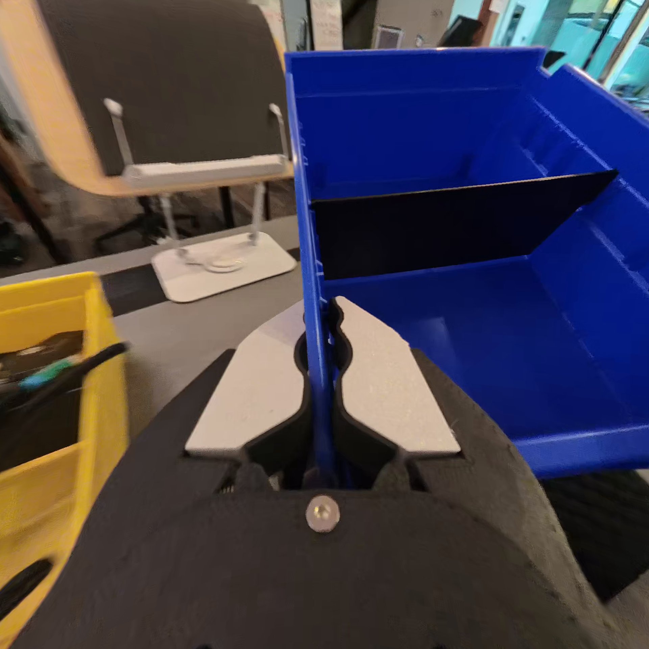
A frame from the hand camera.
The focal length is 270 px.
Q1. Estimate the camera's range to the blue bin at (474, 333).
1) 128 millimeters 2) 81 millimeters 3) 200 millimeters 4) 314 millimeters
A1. 3

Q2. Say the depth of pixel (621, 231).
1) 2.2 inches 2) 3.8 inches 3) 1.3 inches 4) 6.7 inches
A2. 4

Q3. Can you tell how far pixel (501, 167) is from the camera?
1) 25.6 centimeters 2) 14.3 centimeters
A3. 1

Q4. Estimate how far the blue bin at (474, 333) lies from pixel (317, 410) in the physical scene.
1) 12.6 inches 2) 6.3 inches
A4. 2

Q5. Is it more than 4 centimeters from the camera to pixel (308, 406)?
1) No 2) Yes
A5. 2

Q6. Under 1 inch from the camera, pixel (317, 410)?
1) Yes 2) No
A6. 2

